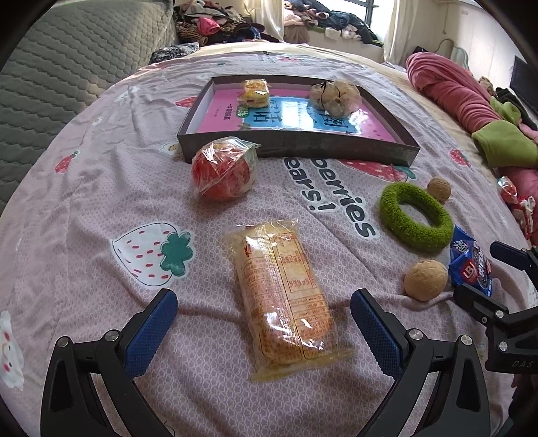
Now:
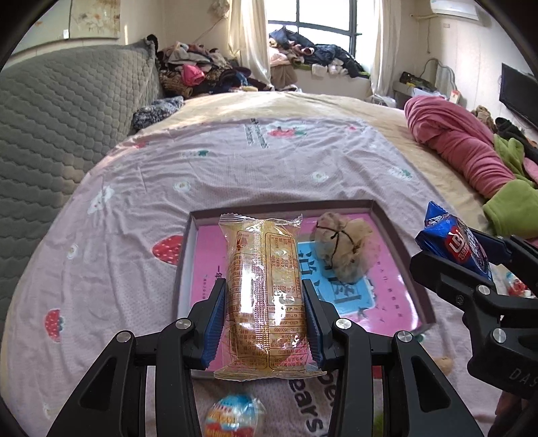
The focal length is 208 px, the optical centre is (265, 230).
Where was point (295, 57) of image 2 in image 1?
[309, 19]
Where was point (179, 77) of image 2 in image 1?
[195, 27]
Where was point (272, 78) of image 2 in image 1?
[285, 36]
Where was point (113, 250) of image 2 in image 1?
[138, 109]
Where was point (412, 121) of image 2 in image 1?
[411, 71]
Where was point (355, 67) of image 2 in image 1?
[368, 35]
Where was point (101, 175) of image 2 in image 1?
[125, 83]
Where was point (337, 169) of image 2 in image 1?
[332, 75]
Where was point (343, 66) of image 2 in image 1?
[356, 32]
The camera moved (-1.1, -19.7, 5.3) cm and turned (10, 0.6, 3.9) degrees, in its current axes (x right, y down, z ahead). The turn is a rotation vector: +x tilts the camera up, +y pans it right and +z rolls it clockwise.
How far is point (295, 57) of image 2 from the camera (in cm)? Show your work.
Match in image 1: (309, 19)
Lens distortion: too large to triangulate
Depth by eye: about 180.8 cm
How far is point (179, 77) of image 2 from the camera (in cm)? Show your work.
Match in image 1: (195, 27)
Lens distortion: too large to triangulate
Depth by eye: about 112.5 cm
